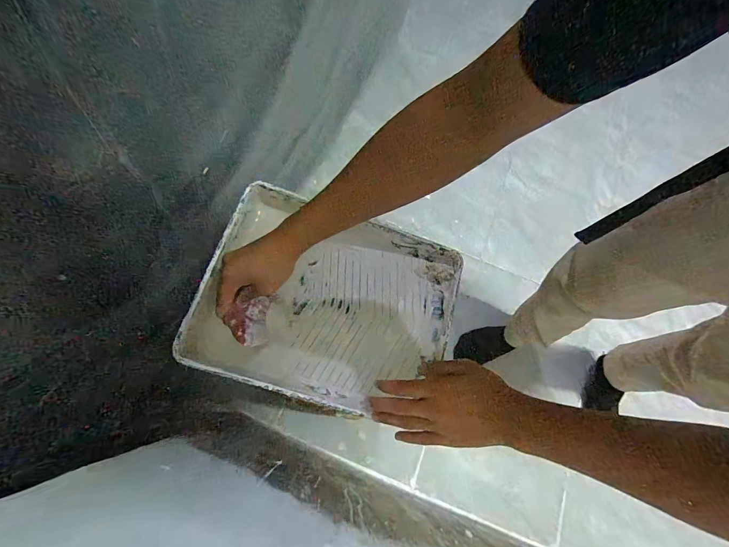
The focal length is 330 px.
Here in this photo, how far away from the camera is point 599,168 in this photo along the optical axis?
3.208 feet

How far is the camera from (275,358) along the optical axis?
0.47 m

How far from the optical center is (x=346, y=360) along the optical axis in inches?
19.24

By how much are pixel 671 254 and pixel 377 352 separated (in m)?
0.43

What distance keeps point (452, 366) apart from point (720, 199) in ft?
1.20

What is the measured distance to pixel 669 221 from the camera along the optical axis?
1.406 ft

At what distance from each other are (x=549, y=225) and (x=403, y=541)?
0.97 meters

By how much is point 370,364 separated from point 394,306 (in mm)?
97

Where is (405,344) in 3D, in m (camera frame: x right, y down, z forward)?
(0.062, 0.109, 0.501)

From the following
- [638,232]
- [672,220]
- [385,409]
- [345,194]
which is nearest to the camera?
[345,194]

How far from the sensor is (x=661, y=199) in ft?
1.40

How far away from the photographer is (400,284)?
0.52 m

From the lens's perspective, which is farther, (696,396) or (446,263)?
(696,396)

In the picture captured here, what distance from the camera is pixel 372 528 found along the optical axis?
495mm

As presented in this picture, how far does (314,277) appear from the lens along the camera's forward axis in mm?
515

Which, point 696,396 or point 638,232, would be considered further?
point 696,396

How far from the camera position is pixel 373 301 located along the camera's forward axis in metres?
0.52

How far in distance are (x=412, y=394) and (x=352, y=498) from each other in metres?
0.35

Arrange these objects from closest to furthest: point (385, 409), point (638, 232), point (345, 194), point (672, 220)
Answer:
point (345, 194) → point (385, 409) → point (672, 220) → point (638, 232)

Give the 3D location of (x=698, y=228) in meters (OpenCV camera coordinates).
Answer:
(0.414, -0.055, 0.403)

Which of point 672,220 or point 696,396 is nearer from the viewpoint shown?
point 672,220

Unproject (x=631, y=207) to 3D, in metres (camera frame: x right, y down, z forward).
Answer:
(0.379, -0.094, 0.462)

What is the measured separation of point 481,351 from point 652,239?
0.59 meters
